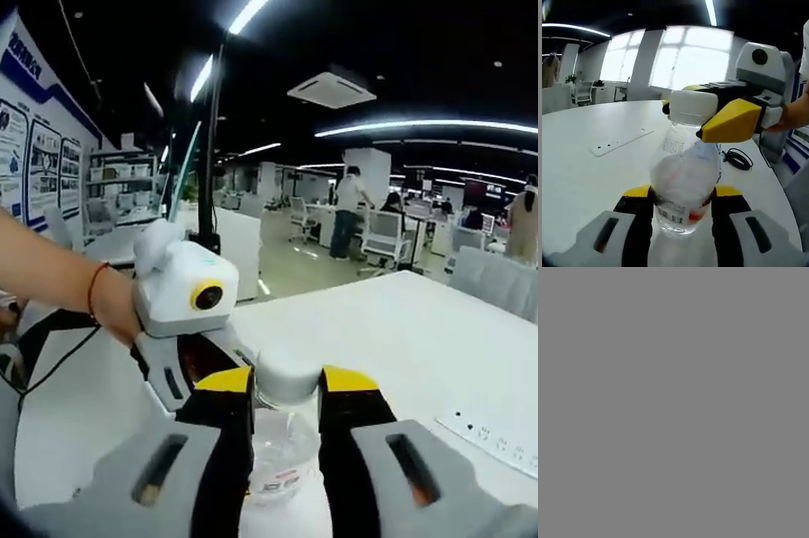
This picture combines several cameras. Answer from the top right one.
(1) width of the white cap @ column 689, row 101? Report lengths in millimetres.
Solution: about 21mm
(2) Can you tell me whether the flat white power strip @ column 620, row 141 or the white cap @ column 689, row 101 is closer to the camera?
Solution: the white cap
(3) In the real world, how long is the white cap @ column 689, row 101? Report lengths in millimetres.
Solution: about 30mm
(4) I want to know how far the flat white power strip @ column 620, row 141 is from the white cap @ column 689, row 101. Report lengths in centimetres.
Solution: about 35.8cm
